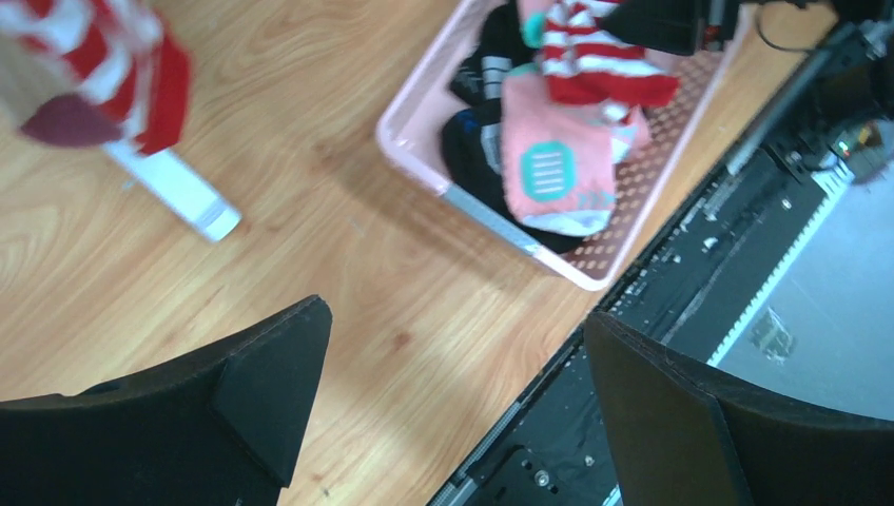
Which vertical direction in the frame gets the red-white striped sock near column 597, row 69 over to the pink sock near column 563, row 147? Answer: Down
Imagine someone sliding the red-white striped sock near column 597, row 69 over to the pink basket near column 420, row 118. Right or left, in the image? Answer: Left
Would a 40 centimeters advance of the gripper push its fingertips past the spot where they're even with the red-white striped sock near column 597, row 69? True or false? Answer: True
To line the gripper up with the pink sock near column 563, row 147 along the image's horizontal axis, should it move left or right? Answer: Right
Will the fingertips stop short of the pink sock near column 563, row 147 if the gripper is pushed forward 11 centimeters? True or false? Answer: True
